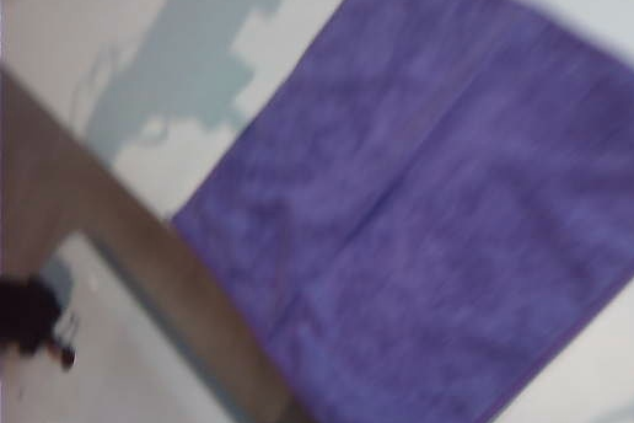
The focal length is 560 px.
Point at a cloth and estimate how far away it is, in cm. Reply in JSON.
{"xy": [455, 225], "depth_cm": 35.5}
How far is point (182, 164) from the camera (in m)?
0.492
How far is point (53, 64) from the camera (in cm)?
62.6
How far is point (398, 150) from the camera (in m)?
0.389
